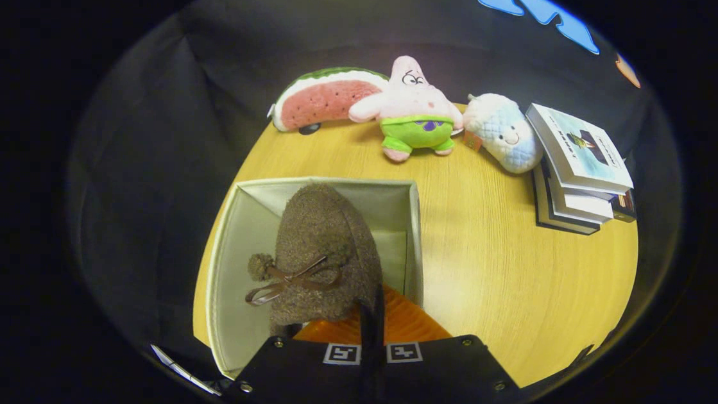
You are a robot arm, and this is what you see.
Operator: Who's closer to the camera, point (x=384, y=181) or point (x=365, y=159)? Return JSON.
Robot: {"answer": "point (x=384, y=181)"}
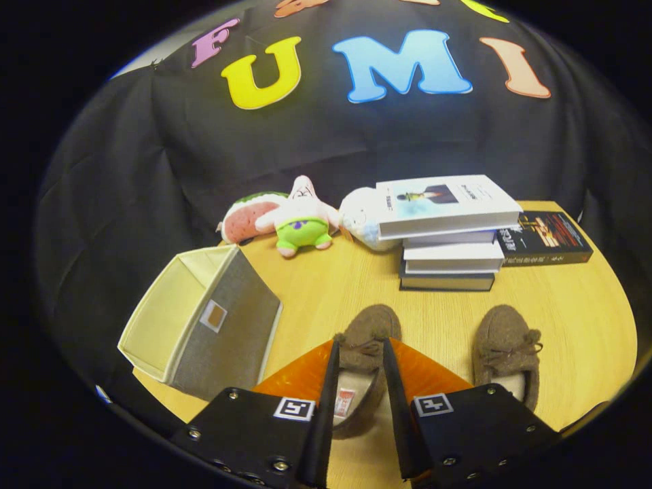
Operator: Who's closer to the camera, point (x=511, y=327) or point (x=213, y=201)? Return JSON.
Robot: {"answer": "point (x=511, y=327)"}
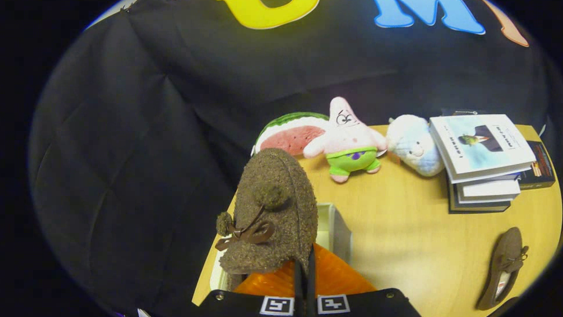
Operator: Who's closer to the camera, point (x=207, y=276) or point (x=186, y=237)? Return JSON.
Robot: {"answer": "point (x=207, y=276)"}
